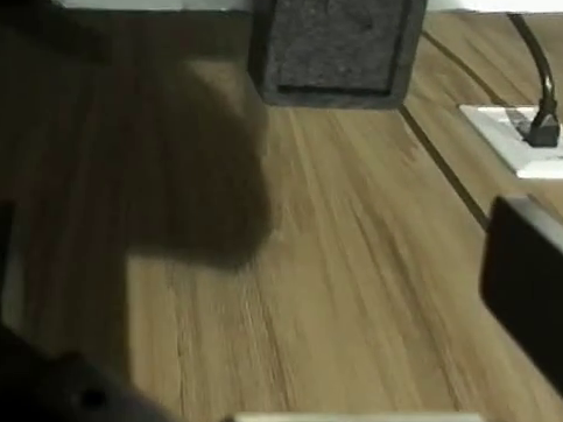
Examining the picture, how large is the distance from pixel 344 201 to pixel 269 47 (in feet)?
1.456

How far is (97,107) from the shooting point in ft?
2.850

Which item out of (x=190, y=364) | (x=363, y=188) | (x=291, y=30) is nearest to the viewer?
(x=291, y=30)

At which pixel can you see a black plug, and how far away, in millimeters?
(540, 135), 826 millimeters

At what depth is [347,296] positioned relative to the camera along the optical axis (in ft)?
2.042

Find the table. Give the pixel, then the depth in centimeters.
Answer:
(105,141), 80.6 centimeters

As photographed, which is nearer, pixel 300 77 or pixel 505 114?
pixel 300 77

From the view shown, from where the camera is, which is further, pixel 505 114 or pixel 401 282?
pixel 505 114

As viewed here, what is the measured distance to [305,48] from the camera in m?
0.299

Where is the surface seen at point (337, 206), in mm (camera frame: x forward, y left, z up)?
(726, -44, 4)

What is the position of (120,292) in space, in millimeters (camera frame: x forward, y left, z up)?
(602, 113, -58)

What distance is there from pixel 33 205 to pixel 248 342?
9.39 inches

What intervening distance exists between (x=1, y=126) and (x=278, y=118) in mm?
277

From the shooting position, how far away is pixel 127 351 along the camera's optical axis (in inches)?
21.67

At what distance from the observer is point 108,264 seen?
2.073ft

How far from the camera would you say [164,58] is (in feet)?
3.268

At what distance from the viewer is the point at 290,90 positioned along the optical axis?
30.7cm

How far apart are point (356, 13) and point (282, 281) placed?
1.164ft

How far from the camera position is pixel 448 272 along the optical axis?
0.657m
